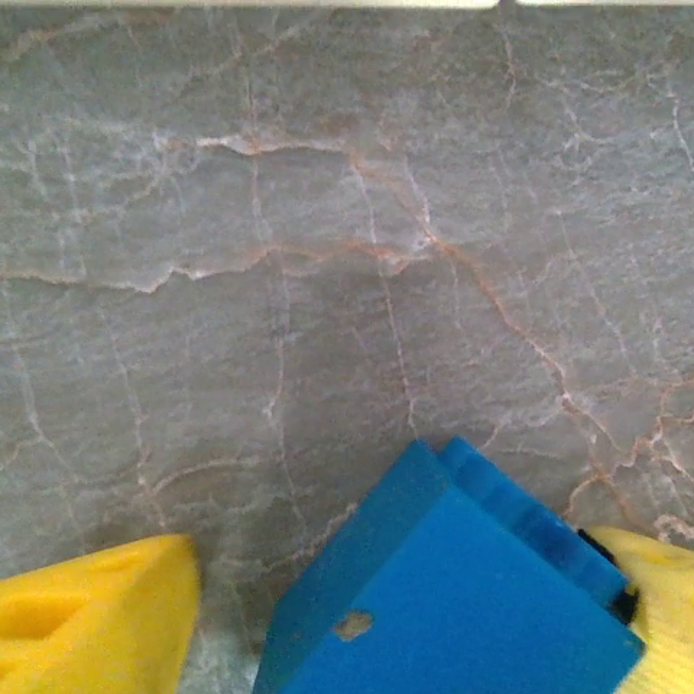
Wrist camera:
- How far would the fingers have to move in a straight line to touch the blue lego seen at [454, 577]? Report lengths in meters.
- 0.027 meters
